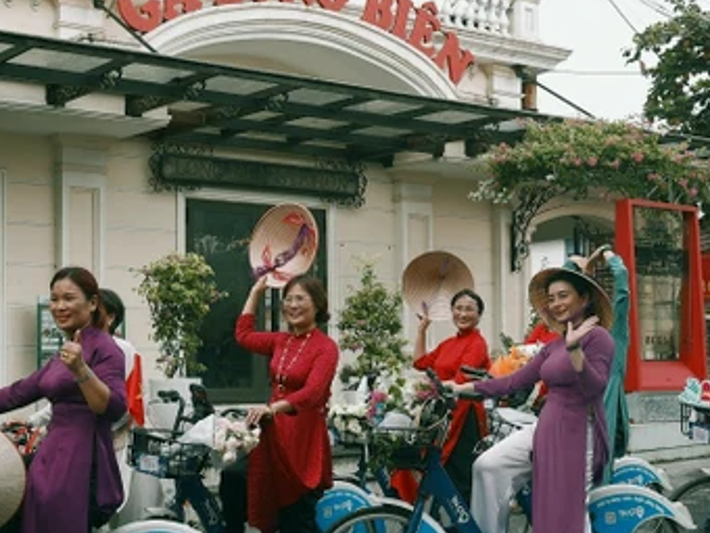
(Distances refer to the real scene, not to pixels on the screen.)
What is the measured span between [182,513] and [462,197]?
9.22 meters

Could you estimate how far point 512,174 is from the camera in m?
12.4

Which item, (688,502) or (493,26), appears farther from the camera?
(493,26)

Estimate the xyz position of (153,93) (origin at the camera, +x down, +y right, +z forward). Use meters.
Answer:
(-1.52, -1.78, 11.18)

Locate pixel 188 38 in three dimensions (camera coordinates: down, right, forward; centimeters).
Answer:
(-214, -157, 1202)

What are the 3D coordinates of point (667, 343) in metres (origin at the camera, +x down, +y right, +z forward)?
(0.83, 3.30, 13.83)

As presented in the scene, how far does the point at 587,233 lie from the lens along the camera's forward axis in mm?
16407

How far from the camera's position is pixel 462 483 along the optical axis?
7205 millimetres

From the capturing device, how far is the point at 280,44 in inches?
511

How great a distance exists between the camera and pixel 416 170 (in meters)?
14.4

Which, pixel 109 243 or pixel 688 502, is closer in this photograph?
pixel 688 502

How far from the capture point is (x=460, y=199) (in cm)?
1506

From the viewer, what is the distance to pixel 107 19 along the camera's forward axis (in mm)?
11985

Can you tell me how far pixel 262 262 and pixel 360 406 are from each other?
1.15 m

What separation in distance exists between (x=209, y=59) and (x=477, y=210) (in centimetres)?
400

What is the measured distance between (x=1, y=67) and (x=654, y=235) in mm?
6836

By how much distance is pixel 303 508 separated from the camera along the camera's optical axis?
595 centimetres

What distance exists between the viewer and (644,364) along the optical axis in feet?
43.9

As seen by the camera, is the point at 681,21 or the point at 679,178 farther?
the point at 681,21

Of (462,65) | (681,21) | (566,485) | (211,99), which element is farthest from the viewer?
(681,21)

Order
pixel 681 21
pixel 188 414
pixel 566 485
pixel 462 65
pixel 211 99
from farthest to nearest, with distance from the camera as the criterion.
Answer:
1. pixel 681 21
2. pixel 462 65
3. pixel 211 99
4. pixel 188 414
5. pixel 566 485

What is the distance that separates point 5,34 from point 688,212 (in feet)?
24.6

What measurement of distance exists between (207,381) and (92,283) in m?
8.75
